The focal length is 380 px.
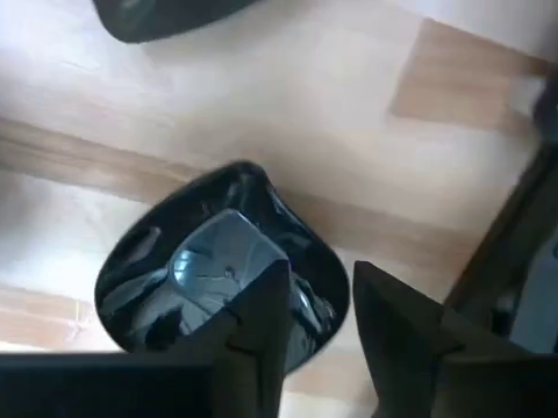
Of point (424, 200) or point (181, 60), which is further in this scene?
point (424, 200)

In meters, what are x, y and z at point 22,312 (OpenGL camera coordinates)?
(-0.115, -0.047, -0.172)

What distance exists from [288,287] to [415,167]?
0.241ft

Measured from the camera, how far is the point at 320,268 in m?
0.129

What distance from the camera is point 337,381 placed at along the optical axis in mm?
196

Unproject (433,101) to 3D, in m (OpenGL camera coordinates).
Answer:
(0.051, 0.036, -0.126)

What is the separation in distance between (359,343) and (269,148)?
4.24 inches

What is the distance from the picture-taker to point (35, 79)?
122mm

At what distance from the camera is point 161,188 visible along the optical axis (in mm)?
142

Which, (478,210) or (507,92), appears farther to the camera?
(478,210)

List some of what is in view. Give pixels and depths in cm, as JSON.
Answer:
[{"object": "drop-shaped plate", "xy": [183, 279], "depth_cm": 12.5}]

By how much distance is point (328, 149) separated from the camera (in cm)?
13.4

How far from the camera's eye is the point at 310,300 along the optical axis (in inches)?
5.19

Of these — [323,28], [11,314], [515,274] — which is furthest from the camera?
[11,314]

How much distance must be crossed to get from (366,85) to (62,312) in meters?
0.161

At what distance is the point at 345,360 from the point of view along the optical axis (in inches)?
7.43

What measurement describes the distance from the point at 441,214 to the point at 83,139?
134mm

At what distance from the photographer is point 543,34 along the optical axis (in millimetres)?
116
